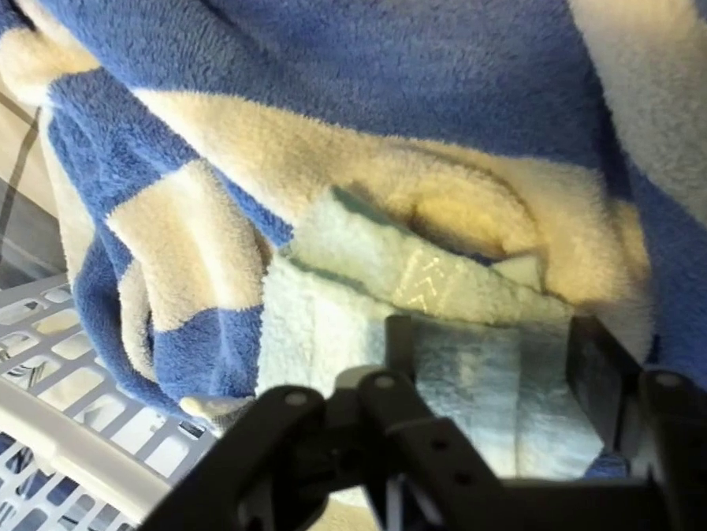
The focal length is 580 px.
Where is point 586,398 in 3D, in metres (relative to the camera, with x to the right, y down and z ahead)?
(0.062, 0.035, 0.151)

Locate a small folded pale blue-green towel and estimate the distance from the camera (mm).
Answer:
[347,320], 180 mm

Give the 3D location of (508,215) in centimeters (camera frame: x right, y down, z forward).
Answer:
(5.3, -1.7, 19.3)

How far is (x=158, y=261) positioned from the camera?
296 mm

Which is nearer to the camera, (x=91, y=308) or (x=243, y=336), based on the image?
(x=243, y=336)

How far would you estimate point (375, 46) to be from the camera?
21.5 centimetres

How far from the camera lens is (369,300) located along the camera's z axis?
175 mm

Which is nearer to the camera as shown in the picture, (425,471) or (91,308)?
(425,471)

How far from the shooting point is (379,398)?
11.8 centimetres

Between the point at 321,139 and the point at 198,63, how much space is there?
5.4 cm

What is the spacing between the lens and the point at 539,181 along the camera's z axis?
19.2 cm

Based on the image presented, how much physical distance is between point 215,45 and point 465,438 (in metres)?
0.186

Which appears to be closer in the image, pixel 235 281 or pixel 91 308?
pixel 235 281

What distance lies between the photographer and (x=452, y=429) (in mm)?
99

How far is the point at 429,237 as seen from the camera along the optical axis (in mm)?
203

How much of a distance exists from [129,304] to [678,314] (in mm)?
293

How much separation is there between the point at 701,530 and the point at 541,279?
0.116m

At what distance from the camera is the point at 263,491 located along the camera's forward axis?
95 millimetres
